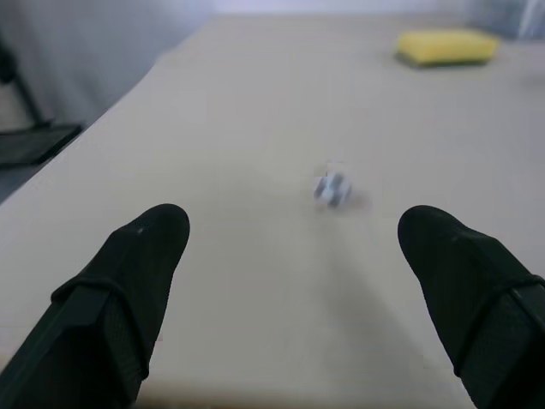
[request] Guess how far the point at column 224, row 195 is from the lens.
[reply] 0.207 m.
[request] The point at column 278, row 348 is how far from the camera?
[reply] 0.128 m.
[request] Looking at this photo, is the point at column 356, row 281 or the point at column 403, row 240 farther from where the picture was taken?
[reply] The point at column 356, row 281.
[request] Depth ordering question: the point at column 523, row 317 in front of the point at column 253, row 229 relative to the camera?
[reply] Yes.
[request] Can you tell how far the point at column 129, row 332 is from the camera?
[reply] 0.068 m.
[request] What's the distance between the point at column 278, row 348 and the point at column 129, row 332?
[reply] 0.073 m.
